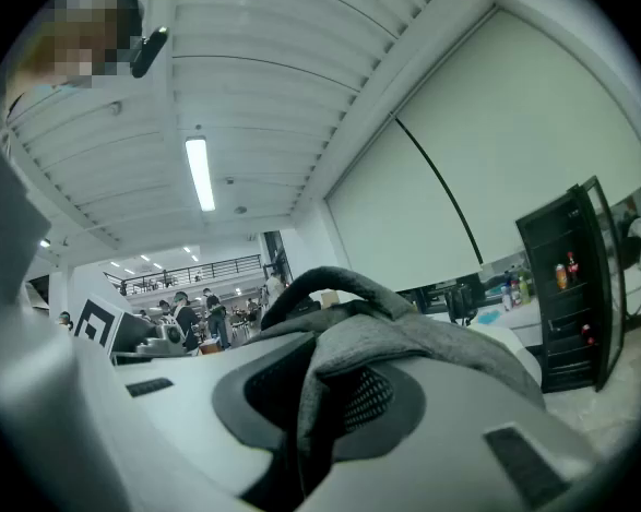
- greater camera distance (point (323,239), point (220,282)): Point (220,282)
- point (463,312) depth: 1.1 metres
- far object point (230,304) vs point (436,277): Point (230,304)
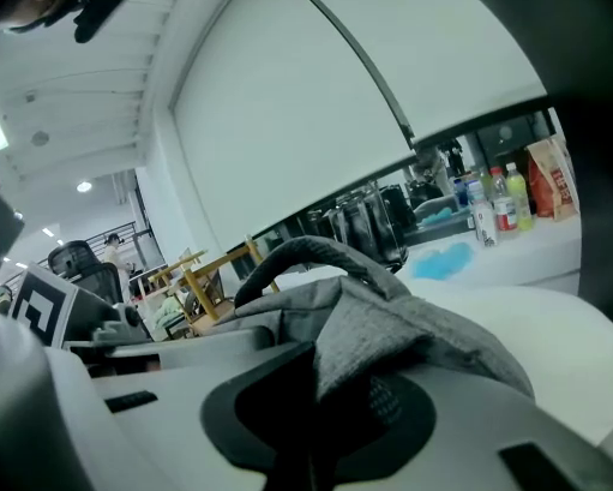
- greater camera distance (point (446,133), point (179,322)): Point (179,322)
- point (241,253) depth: 0.6 metres
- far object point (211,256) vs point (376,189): Point (211,256)
